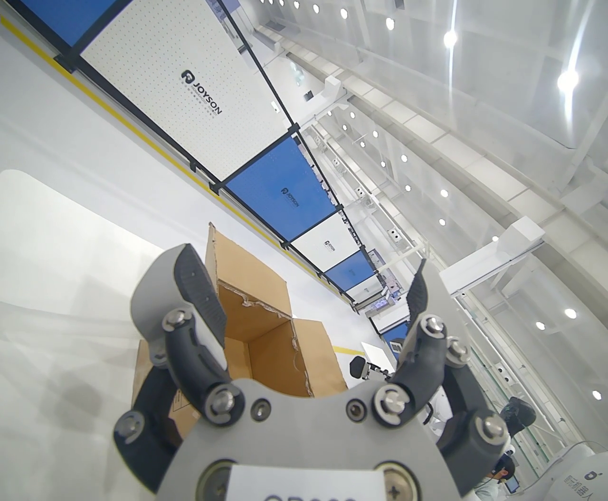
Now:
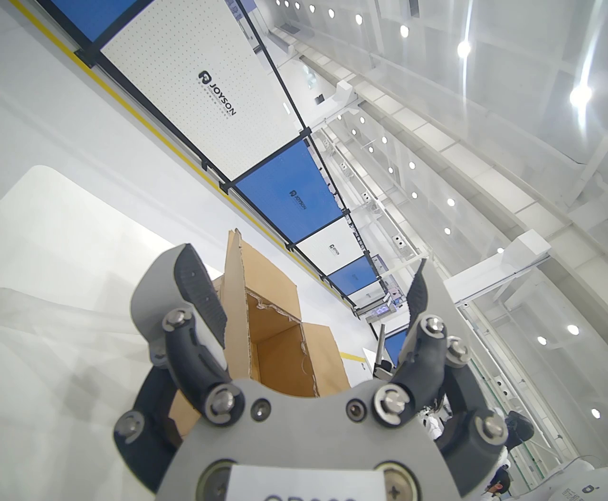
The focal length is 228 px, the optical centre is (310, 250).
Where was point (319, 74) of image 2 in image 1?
[307, 71]
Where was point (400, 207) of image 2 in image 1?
[394, 200]
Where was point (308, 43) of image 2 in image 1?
[295, 40]
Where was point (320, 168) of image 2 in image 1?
[312, 165]
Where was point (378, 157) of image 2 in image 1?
[370, 151]
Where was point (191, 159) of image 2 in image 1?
[179, 161]
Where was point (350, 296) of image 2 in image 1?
[348, 291]
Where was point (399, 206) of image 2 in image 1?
[393, 199]
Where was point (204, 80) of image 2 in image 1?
[187, 80]
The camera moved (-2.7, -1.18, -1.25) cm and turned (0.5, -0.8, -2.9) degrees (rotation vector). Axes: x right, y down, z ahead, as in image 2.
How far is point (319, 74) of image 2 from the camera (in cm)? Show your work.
Same point in image 1: (307, 71)
Lens distortion: too large to triangulate
Estimated depth ≈ 1018.1 cm
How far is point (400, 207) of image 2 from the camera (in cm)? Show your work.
Same point in image 1: (394, 200)
Lens distortion: small
Corrected for the turn = (394, 200) rotated by (-0.5, 0.8, 2.9) degrees = (400, 206)
Shift in y = 206 − 207 = -1 px, too small to triangulate
Estimated depth ≈ 923.3 cm
